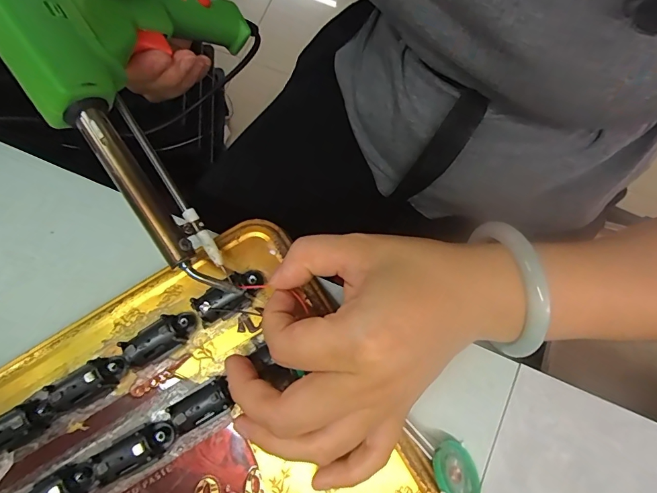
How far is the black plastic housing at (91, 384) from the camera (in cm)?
19.8
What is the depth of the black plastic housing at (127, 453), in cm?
18.9
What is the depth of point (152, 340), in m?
0.20
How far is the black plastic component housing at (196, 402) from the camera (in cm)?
19.4
